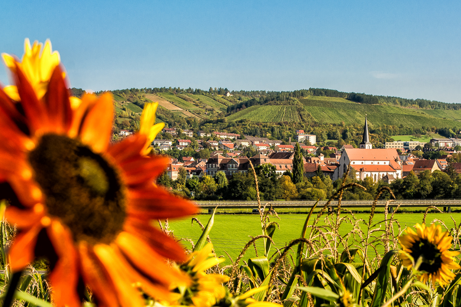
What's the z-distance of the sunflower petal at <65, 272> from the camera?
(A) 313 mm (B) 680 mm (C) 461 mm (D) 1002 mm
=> A
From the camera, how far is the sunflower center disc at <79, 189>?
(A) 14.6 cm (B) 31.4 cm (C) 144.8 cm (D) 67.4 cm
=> B
